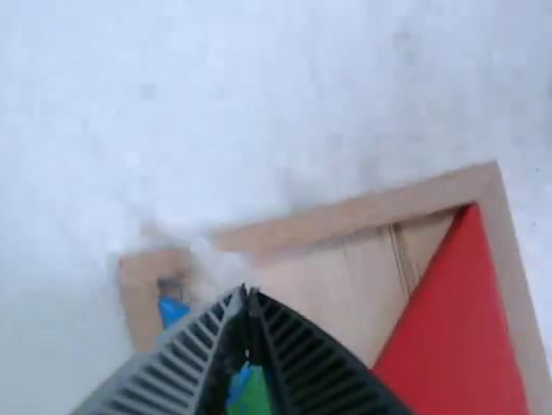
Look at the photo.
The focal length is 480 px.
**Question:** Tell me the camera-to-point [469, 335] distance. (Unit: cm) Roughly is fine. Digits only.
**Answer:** 16

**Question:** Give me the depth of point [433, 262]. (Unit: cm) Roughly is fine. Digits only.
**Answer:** 16

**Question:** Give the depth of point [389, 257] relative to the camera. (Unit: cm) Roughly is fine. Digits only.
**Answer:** 16

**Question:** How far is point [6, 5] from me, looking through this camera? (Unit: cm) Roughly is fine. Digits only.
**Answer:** 14

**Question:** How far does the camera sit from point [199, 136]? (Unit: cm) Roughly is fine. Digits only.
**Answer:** 15

